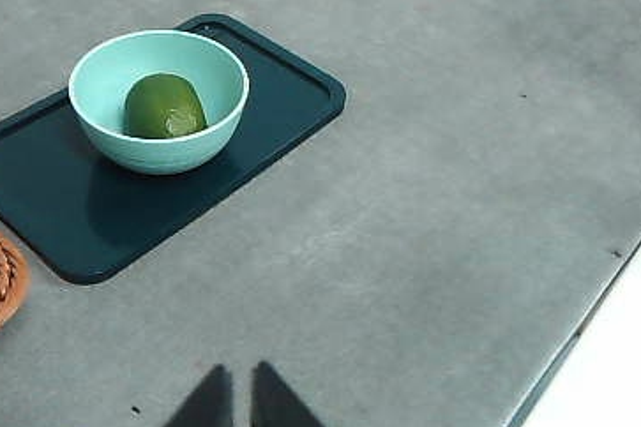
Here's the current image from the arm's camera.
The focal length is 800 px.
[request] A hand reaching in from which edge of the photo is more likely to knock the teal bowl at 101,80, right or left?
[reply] left
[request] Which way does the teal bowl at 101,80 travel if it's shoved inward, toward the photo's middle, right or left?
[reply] right
